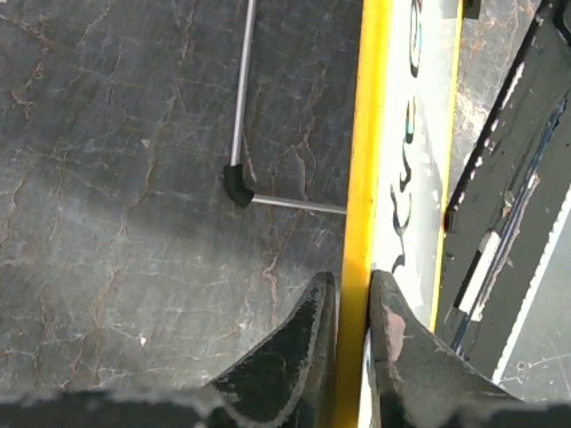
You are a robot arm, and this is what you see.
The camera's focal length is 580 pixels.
- nearer to lens (the spot at pixel [540, 347] / the spot at pixel [270, 74]): The spot at pixel [270, 74]
- closer one (the spot at pixel [349, 95], the spot at pixel [157, 269]): The spot at pixel [157, 269]
- camera-to-spot at pixel [248, 58] distance: 0.339 meters
- the spot at pixel [181, 241] distance from viewpoint: 0.330 meters
